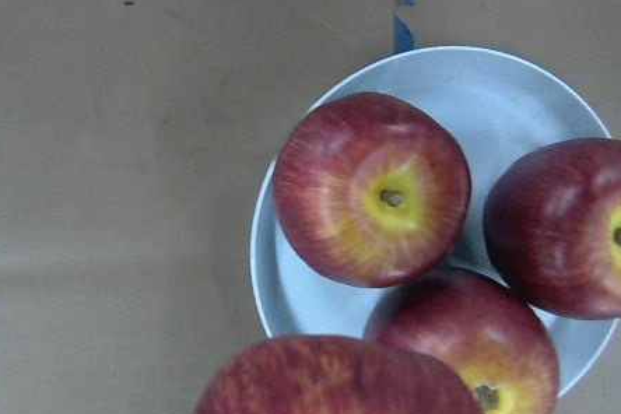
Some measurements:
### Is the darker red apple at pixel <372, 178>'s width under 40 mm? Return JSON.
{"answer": false}

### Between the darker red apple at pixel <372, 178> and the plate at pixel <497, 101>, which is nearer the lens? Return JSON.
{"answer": "darker red apple"}

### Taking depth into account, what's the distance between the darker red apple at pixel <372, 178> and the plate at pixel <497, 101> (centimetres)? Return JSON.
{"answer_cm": 10.6}

